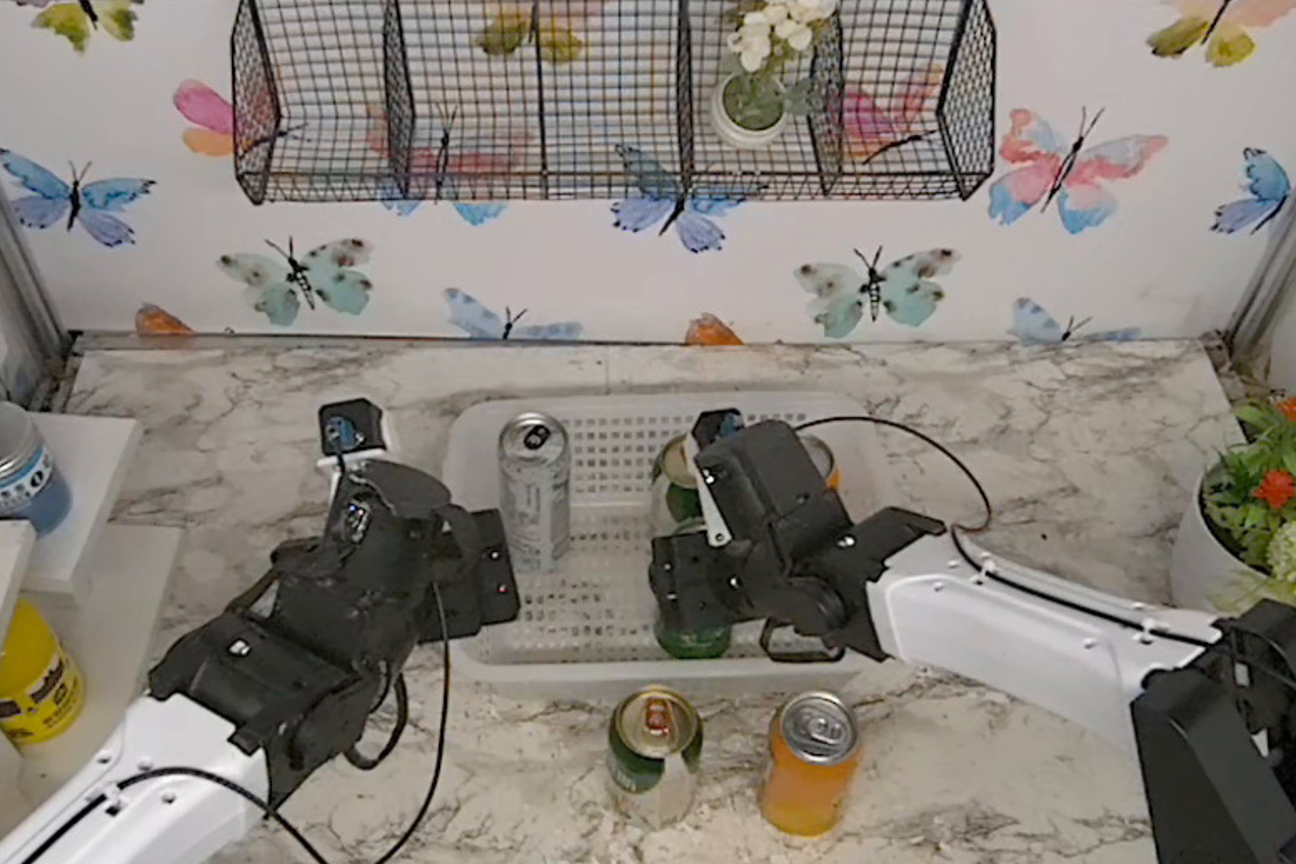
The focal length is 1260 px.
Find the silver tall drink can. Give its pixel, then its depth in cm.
(534, 447), 95.9 cm
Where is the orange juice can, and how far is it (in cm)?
(811, 739), 84.5 cm
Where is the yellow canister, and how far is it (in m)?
(37, 686), 0.896 m
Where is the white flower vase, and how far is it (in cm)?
(753, 97), 97.2 cm
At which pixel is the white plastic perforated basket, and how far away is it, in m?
(586, 619), 1.029 m
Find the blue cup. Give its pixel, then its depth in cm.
(9, 469), 83.5 cm
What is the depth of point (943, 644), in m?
0.639
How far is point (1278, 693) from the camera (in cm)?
54.5
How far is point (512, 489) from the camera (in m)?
0.968
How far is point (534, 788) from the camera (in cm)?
94.3
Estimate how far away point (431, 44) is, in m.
0.986
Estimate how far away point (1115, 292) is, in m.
1.201
